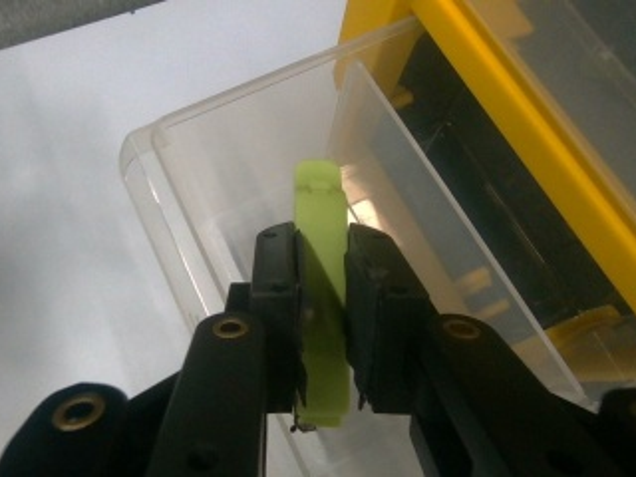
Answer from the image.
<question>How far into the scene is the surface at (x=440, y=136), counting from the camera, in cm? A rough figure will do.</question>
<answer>22 cm</answer>
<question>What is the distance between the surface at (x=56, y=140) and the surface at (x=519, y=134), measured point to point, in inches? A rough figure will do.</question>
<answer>9 in</answer>
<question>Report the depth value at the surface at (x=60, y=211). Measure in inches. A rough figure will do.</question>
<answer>8 in</answer>
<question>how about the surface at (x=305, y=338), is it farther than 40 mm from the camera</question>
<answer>yep</answer>
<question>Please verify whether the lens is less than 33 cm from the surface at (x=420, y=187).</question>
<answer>yep</answer>
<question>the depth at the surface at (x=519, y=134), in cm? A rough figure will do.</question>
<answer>11 cm</answer>
